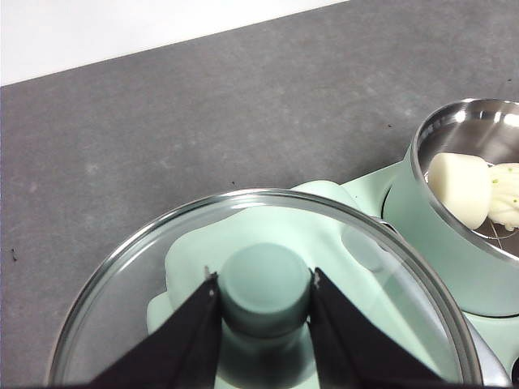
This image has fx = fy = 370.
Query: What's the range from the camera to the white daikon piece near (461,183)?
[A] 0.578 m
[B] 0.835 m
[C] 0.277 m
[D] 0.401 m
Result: [C] 0.277 m
